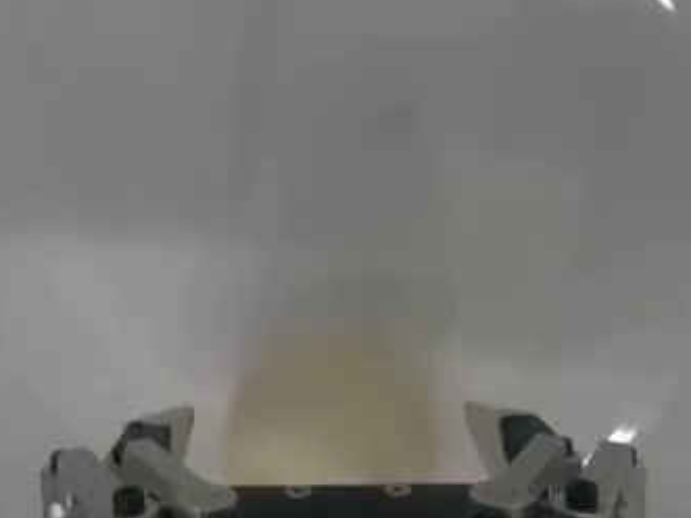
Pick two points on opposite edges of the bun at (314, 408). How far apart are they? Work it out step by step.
Real size ≈ 7.6 cm
Endpoints: (230, 408), (433, 408)
Apparent size = 433 − 230 = 203 px
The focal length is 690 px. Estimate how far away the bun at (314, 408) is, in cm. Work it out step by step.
Distance from the camera = focal length × real size / apparent size = 690 × 7.6 / 203 = 25.8 cm
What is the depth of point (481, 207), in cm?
25.7
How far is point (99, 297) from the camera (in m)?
0.241
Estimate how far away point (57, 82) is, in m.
0.230
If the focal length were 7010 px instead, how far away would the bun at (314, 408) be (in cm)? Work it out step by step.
Distance from the camera = focal length × real size / apparent size = 7010 × 7.6 / 203 = 262.4 cm
